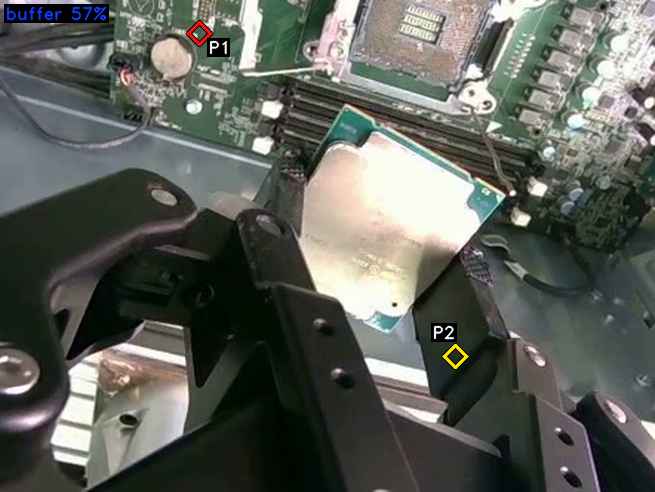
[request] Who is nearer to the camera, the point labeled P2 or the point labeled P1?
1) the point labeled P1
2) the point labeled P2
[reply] 2) the point labeled P2
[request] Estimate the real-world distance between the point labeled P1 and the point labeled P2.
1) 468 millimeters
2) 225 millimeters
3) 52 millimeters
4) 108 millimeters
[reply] 2) 225 millimeters
